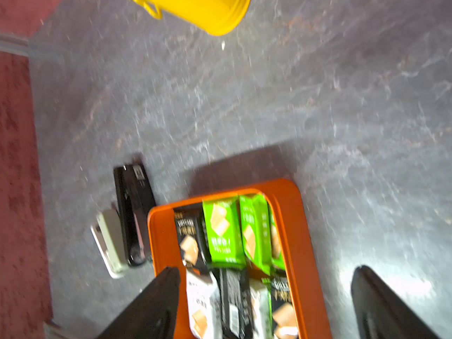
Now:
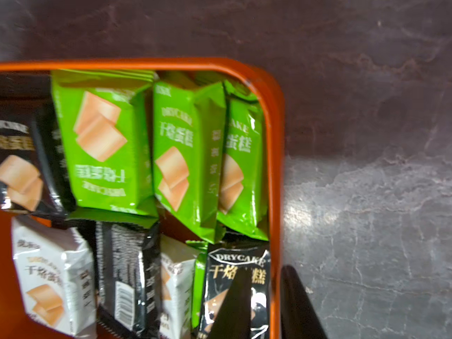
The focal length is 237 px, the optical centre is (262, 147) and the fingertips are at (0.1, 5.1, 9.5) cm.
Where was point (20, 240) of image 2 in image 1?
[189, 281]
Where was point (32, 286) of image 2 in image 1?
[194, 311]
